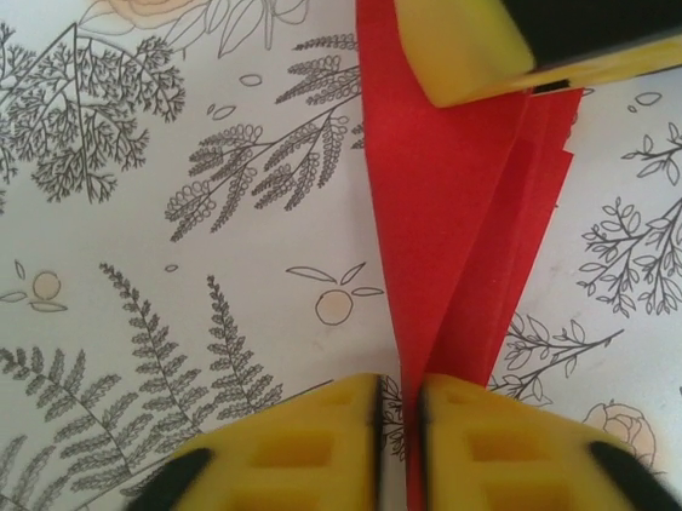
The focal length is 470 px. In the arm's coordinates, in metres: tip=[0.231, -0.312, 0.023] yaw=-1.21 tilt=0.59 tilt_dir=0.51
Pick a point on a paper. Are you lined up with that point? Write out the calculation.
Paper: pixel (288, 280)
Spot straight below the gripper: (401, 393)
Offset right in the image ≈ -0.026 m
Offset up in the image ≈ 0.023 m
Image right, in the arm's axes = (cos(yaw), sin(yaw)) = (cos(-1.21), sin(-1.21)) = (0.353, -0.936)
Image up, in the arm's axes = (-sin(yaw), cos(yaw)) = (0.936, 0.353)
Move = offset right · image right + offset up · image up = -0.026 · (0.353, -0.936) + 0.023 · (0.936, 0.353) = (0.012, 0.032) m
Target = tip + move = (0.231, -0.312) + (0.012, 0.032) = (0.243, -0.280) m
Length of the move = √(0.012² + 0.032²) = 0.034 m
Lined up (within 0.02 m)? 0.034 ≥ 0.02, so no
